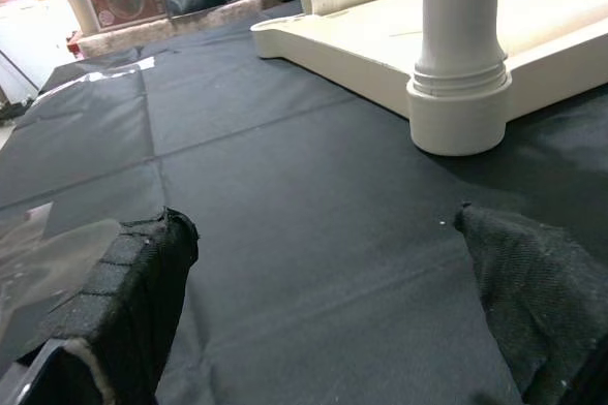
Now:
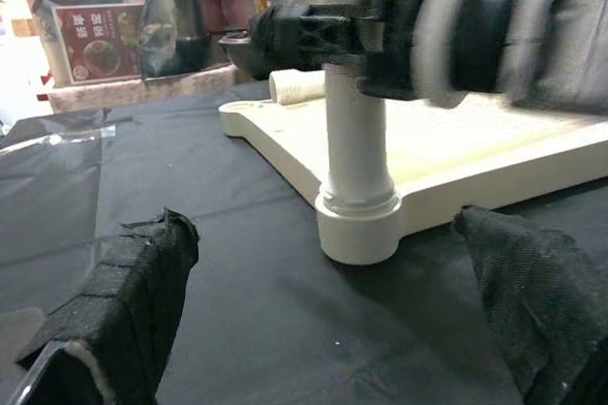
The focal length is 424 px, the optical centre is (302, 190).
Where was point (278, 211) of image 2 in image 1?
[342, 112]
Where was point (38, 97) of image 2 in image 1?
[69, 48]
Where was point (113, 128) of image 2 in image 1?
[151, 60]
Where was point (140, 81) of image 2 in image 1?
[166, 20]
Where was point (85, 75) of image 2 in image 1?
[111, 21]
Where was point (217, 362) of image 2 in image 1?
[311, 249]
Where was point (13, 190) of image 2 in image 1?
[66, 125]
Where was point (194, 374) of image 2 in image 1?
[290, 262]
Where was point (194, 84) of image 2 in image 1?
[222, 17]
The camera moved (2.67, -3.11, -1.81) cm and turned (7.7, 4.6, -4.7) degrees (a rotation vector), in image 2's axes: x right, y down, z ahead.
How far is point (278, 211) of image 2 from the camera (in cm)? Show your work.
In image 1: (342, 112)
Lens distortion: small
With the camera's turn undone = (342, 112) rotated by (-7.7, -4.6, 4.7) degrees = (311, 172)
Disparity in y = 172 − 211 = -39 px
Pixels from centre = 172 − 190 = -18 px
Depth = (focal length × move down − pixels from centre × move ahead) / disparity = (424 × (-3.11) − (-18) × (-1.81)) / (-39) = (-1318.64 − 32.58) / (-39) = -1351.22 / (-39) = 34.6 cm
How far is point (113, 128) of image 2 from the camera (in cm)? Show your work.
In image 1: (151, 60)
Lens distortion: small
With the camera's turn undone = (151, 60) rotated by (-7.7, -4.6, 4.7) degrees = (126, 104)
Disparity in y = 104 − 128 = -24 px
Pixels from centre = 104 − 190 = -86 px
Depth = (focal length × move down − pixels from centre × move ahead) / disparity = (424 × (-3.11) − (-86) × (-1.81)) / (-24) = (-1318.64 − 155.66) / (-24) = -1474.3 / (-24) = 61.4 cm
